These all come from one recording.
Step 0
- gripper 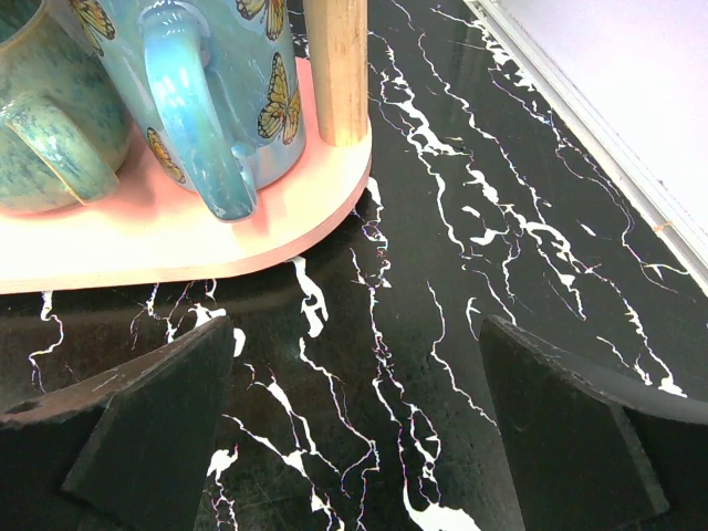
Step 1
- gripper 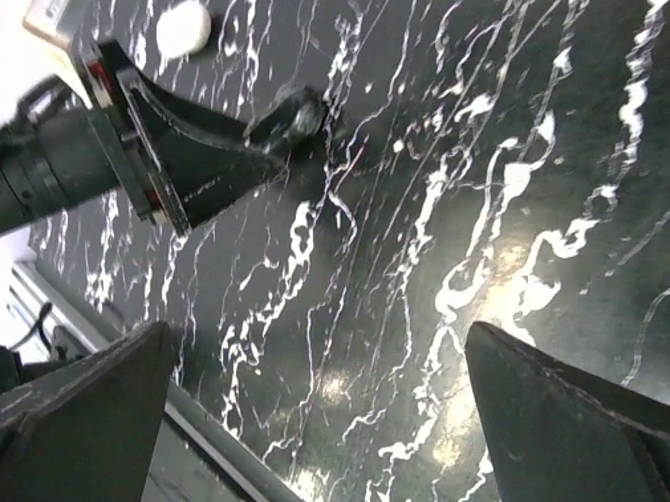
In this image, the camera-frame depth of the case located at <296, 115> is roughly 14.5in.
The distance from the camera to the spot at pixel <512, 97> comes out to 11.1in.
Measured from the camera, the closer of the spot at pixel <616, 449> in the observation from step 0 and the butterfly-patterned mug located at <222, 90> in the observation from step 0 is the spot at pixel <616, 449> in the observation from step 0.
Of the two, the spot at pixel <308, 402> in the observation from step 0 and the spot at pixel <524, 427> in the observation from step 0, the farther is the spot at pixel <308, 402> in the observation from step 0.
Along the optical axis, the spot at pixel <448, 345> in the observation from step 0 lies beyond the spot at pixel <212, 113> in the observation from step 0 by 3.1in.
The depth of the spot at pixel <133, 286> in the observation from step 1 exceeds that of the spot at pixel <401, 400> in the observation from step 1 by 8.8in.
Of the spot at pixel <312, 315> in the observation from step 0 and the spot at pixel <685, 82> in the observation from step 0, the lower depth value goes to the spot at pixel <312, 315> in the observation from step 0.
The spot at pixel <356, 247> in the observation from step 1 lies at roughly 13.7in from the camera.
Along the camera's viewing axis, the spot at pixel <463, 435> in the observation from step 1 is 11.4in out.
